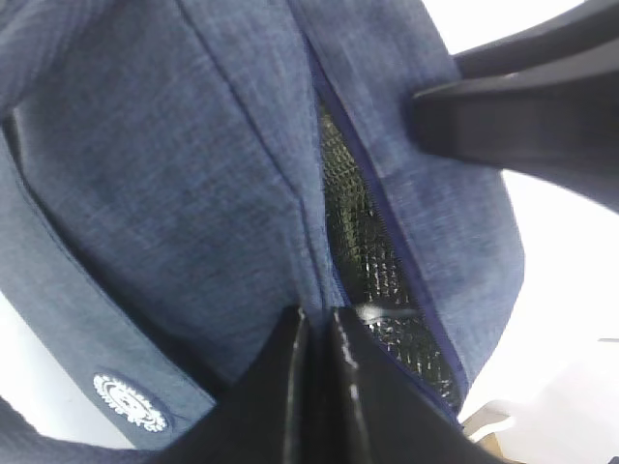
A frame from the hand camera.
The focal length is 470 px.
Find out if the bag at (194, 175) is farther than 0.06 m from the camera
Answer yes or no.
yes

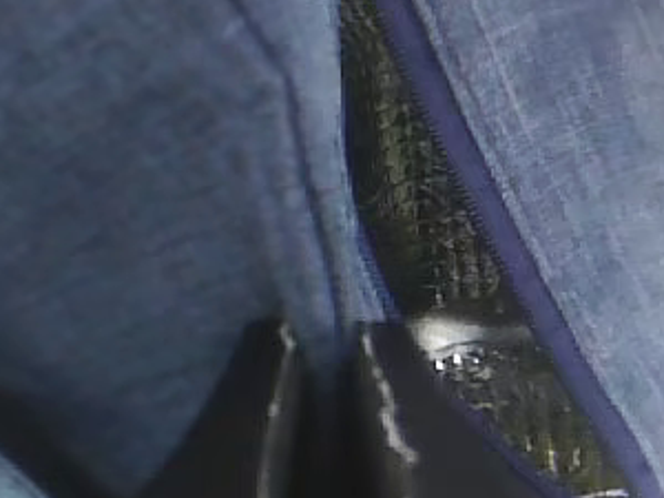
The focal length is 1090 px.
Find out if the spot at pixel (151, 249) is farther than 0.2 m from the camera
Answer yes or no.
no

